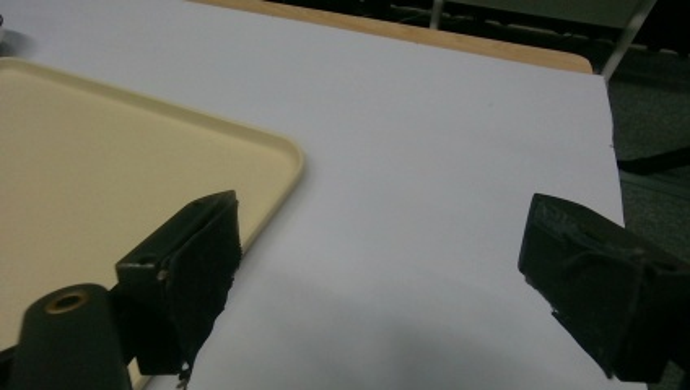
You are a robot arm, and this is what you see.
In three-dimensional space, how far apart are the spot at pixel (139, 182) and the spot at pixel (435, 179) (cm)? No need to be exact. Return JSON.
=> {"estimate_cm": 22}
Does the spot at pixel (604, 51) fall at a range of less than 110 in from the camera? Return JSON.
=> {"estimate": true}
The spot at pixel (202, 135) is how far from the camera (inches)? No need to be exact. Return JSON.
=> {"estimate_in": 12}
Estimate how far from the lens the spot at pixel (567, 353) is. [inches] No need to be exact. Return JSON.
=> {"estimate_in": 7}
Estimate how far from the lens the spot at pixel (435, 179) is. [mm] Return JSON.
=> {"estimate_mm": 269}
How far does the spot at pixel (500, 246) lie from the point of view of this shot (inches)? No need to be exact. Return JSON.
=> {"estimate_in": 9}
